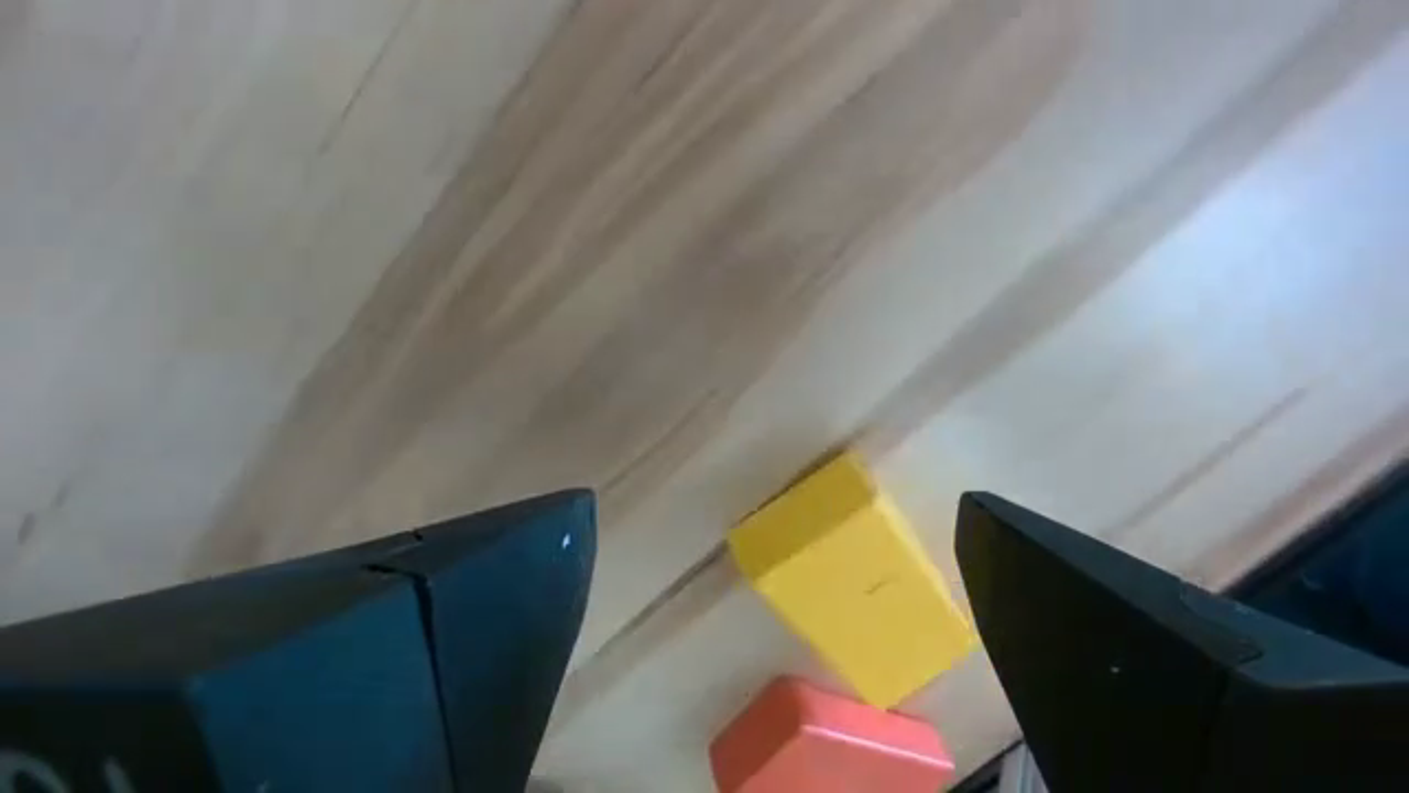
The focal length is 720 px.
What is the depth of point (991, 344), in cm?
14.0
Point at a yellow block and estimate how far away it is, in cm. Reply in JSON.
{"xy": [828, 551], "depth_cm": 13.7}
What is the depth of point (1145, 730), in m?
0.067
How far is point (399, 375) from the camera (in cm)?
11.2
